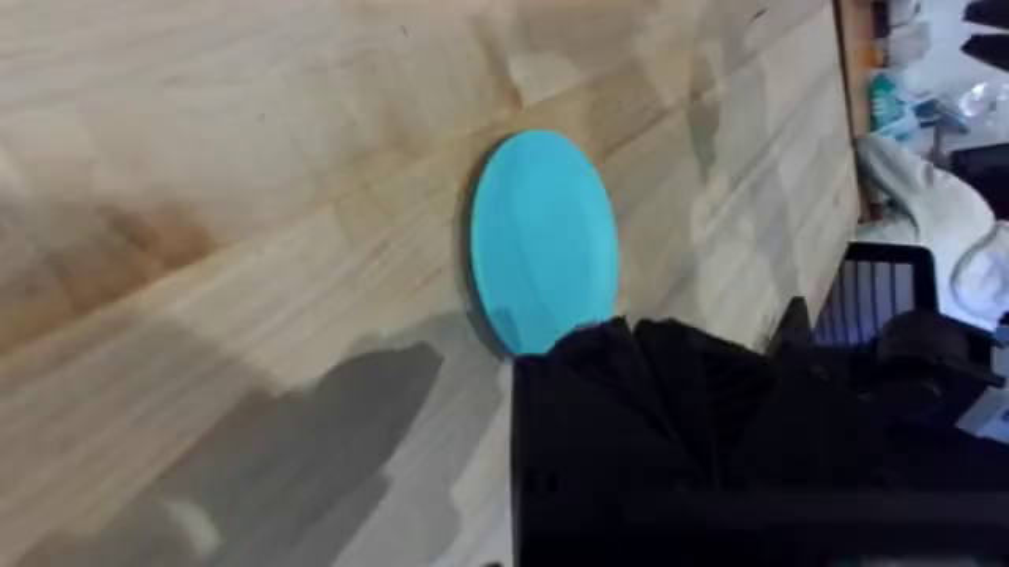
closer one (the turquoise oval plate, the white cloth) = The turquoise oval plate
